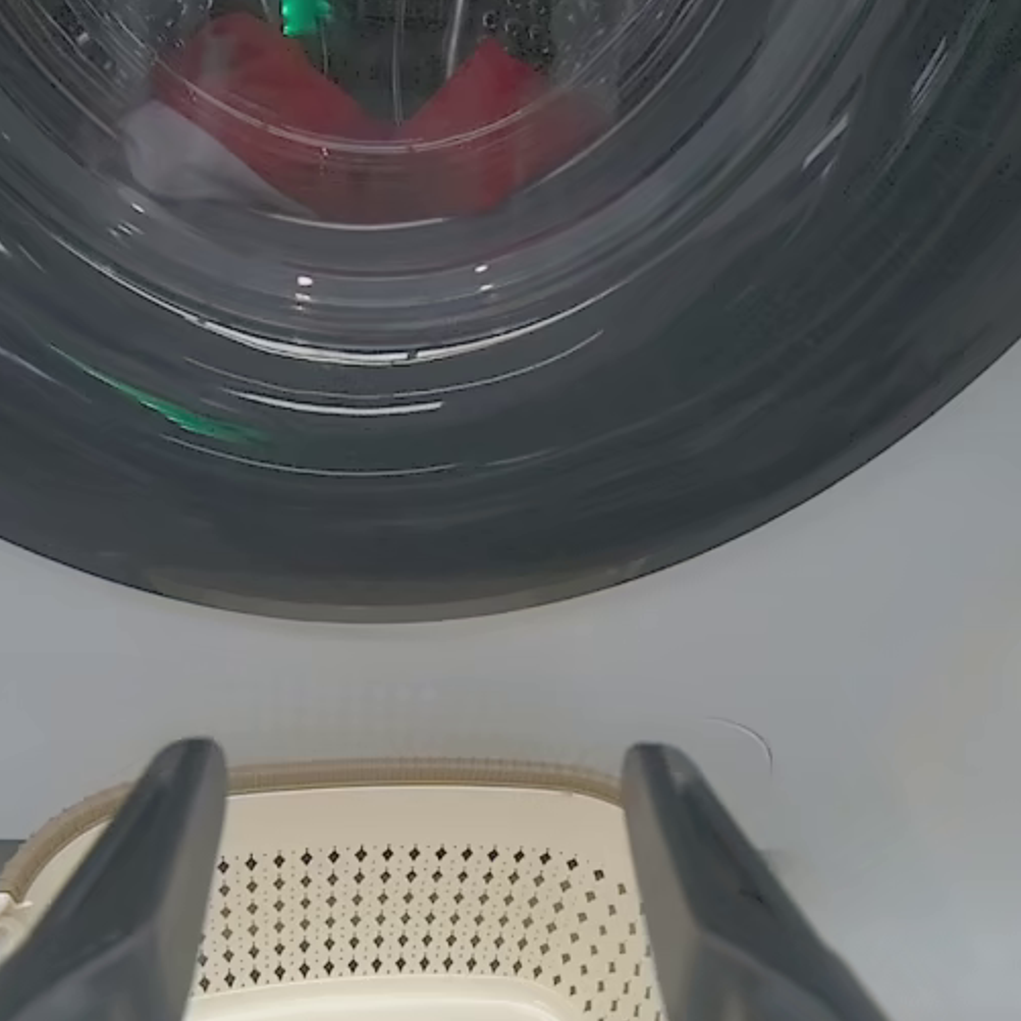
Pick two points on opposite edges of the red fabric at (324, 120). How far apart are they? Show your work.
Actual span ≈ 14.5 cm
Endpoints: (168, 104), (582, 148)
Span in the image = √((582 - 168)² + (148 - 104)²) = 416 px
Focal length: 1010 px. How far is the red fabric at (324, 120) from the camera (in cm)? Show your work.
Depth = focal length × actual span / span in the image = 1010 × 14.5 / 416 = 35.2 cm
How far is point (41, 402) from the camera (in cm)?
30.2
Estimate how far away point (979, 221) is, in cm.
27.3
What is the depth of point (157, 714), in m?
0.429
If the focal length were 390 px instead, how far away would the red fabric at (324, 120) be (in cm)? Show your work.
Depth = focal length × actual span / span in the image = 390 × 14.5 / 416 = 13.6 cm
